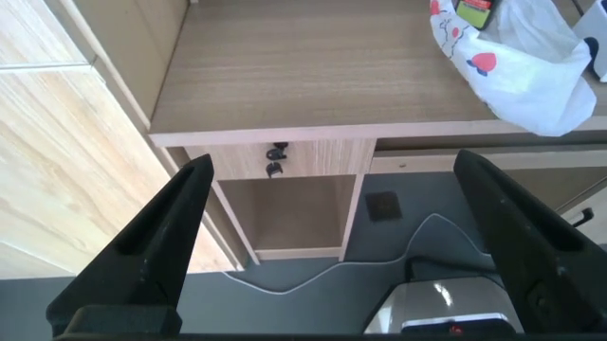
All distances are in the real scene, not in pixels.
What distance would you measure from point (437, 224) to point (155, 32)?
1.016 metres

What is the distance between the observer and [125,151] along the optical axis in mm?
439

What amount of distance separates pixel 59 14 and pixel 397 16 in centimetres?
49.9

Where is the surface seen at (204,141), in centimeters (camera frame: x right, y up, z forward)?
(-13.6, 4.9, 42.6)

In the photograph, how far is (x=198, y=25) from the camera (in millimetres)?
546

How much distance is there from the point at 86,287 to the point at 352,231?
41.37 inches

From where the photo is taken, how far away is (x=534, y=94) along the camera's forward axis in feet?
1.183

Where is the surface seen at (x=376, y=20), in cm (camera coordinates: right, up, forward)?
(12.8, 27.9, 54.9)

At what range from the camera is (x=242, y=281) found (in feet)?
3.286

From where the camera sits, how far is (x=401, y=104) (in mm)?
437

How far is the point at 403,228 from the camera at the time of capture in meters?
1.088

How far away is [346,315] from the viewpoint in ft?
3.092

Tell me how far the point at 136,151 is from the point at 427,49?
1.554 ft

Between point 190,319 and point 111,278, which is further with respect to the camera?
point 190,319

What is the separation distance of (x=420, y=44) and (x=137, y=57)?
0.427 metres

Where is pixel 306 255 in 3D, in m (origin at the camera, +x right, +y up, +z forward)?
(0.010, -0.251, 1.004)

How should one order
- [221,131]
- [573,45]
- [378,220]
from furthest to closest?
[378,220] > [573,45] > [221,131]

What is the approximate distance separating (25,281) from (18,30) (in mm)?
1130

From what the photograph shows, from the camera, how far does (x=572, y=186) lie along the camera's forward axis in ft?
2.257

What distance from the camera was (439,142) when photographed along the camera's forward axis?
0.522 m

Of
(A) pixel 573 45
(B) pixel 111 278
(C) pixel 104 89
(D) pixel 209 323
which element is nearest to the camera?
(B) pixel 111 278

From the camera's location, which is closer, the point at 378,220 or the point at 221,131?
the point at 221,131

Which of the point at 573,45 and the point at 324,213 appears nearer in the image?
the point at 573,45
